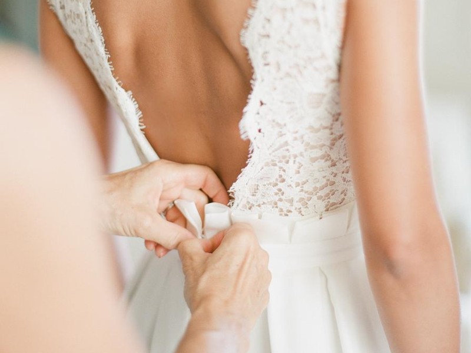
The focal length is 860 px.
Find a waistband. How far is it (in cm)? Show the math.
Location: (286, 233)
Endpoints: (175, 203), (360, 244)
Size in pixels = sqrt((360 - 175)**2 + (244 - 203)**2) = 189 px
True size ~ 22.0 cm
Distance from the camera = focal length * true size / size in pixels = 860 * 22.0 / 189 = 100.1 cm
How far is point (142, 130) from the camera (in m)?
1.053
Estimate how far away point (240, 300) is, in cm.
88.1
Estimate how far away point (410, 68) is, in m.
0.818
